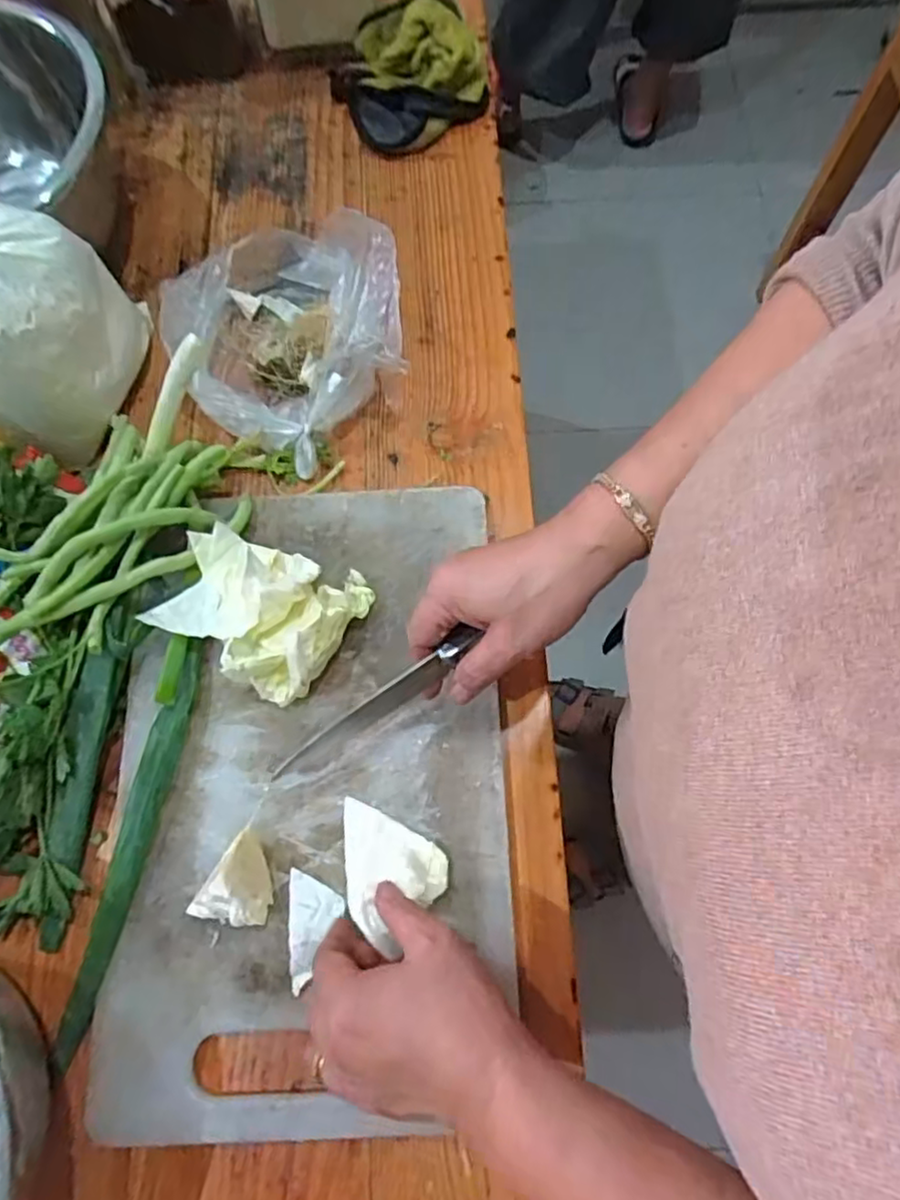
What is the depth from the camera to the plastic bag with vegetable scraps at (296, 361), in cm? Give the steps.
Edge pixels: (299, 233), (299, 479)
Physical size parallel to the image plane ≈ 18.1 cm
Size in pixels = 479 - 233 = 246 px
Focal length ≈ 680 px
Distance = focal length · physical size / size in pixels = 680 · 18.1 / 246 = 50.0 cm
